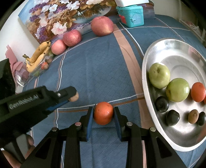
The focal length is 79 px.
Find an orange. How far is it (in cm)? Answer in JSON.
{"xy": [103, 113], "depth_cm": 11.0}
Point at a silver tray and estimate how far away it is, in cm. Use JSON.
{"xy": [145, 82], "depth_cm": 10.1}
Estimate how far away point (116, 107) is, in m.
0.114
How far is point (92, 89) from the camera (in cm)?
16.5
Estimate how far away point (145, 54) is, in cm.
11.7
